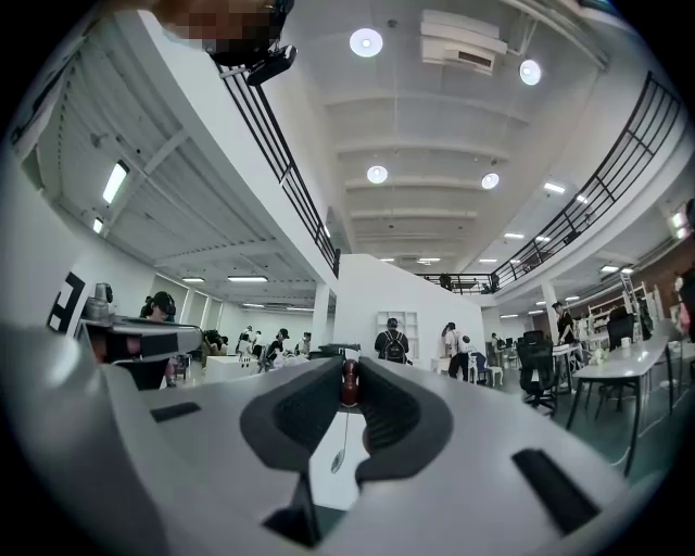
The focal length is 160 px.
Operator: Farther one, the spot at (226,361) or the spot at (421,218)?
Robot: the spot at (421,218)
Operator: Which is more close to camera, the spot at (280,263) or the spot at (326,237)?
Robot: the spot at (280,263)
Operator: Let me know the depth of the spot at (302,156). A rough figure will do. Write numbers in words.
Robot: ten feet
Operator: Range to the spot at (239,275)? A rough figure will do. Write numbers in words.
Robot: fourteen feet
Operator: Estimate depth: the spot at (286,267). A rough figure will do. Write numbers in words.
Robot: thirteen feet
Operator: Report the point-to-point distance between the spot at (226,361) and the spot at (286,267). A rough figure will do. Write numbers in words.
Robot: ten feet
